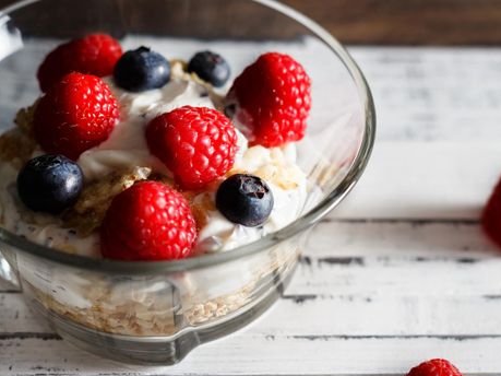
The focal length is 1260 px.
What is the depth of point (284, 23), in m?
0.361
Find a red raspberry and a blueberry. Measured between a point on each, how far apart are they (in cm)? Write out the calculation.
Red raspberry: at (148, 224), depth ≈ 27.6 cm
Blueberry: at (49, 183), depth ≈ 29.0 cm
Gap across the image ≈ 2.6 cm
Depth gap = 29.0 - 27.6 = 1.4 cm
Straight-line distance = √(gap across the image² + depth gap²) = √(2.6² + 1.4²) = 3.0 cm
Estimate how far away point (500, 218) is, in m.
0.344
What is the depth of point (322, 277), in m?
0.337
